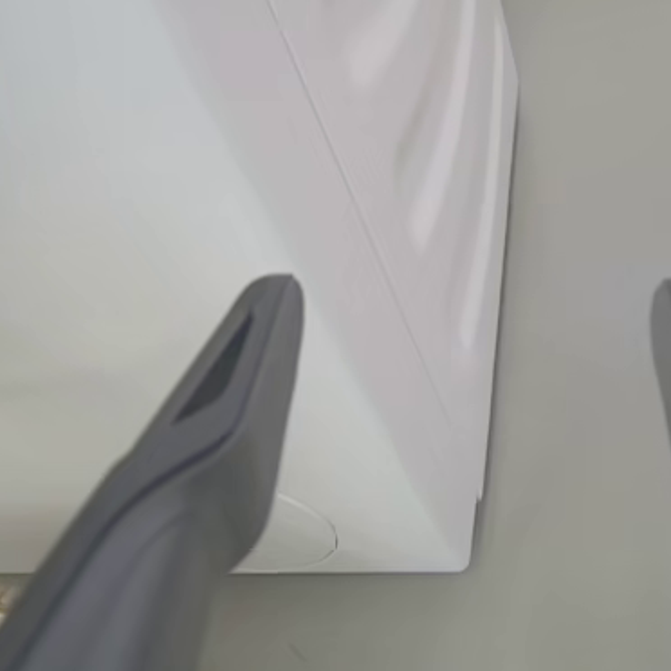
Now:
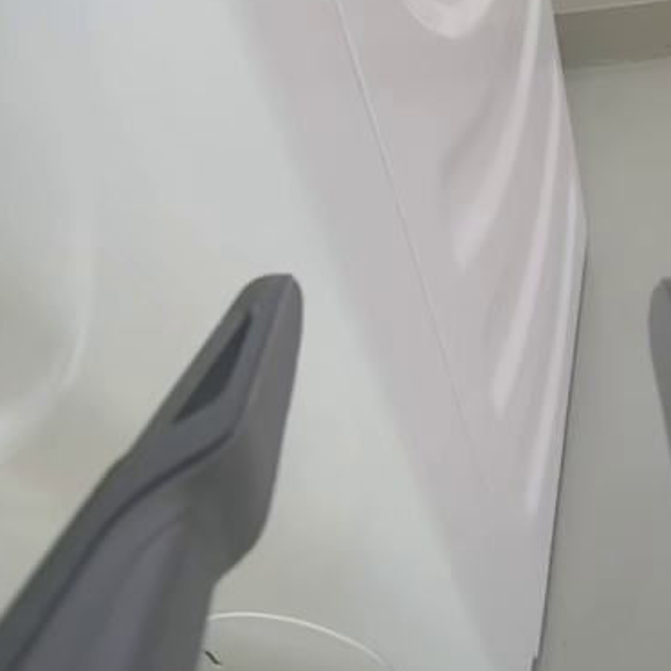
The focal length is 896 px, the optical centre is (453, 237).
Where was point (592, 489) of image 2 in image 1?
[530, 338]
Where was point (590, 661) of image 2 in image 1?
[534, 501]
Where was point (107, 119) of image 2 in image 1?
out of view
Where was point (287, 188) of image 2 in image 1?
out of view
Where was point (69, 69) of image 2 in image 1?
out of view
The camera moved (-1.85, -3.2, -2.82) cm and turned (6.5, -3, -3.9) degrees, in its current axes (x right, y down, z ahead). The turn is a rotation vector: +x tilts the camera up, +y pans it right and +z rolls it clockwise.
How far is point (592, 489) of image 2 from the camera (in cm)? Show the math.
Match in image 1: (530, 338)
Lens distortion: small
Corrected for the turn = (530, 338) rotated by (-6.5, 3, 3.9) degrees = (569, 450)
Shift in y = 450 - 489 = -39 px
Pixels from centre = 450 - 237 = 213 px
Depth = (focal length * move down - pixels from centre * move ahead) / shift = (896 * (-3.2) - 213 * (-2.82)) / (-39) = (-2867.2 - (-600.66)) / (-39) = -2266.54 / (-39) = 58.1 cm
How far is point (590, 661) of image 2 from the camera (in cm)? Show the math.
Match in image 1: (534, 501)
Lens distortion: small
Corrected for the turn = (534, 501) rotated by (-6.5, 3, 3.9) degrees = (563, 625)
Shift in y = 625 - 661 = -36 px
Pixels from centre = 625 - 237 = 388 px
Depth = (focal length * move down - pixels from centre * move ahead) / shift = (896 * (-3.2) - 388 * (-2.82)) / (-36) = (-2867.2 - (-1094.16)) / (-36) = -1773.04 / (-36) = 49.3 cm
